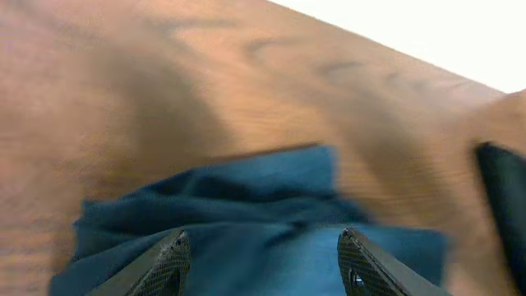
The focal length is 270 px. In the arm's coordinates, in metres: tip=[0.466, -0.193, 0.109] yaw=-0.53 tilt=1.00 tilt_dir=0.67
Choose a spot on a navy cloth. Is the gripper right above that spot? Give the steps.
Navy cloth: pixel (258, 208)
Where the gripper would land: (181, 257)
Offset right in the picture ≈ 0.060 m
Offset up in the picture ≈ 0.041 m
Picture right, in the arm's axes = (cos(yaw), sin(yaw)) = (cos(-0.53), sin(-0.53)) = (0.863, -0.506)
Picture up, in the arm's axes = (-sin(yaw), cos(yaw)) = (0.506, 0.863)
Move = offset right × picture right + offset up × picture up = 0.060 × (0.863, -0.506) + 0.041 × (0.506, 0.863) = (0.073, 0.005) m
Target = tip + move = (0.466, -0.193) + (0.073, 0.005) = (0.539, -0.188) m
Length of the move = √(0.073² + 0.005²) = 0.073 m
Lined up (within 0.02 m)? 0.073 ≥ 0.02, so no
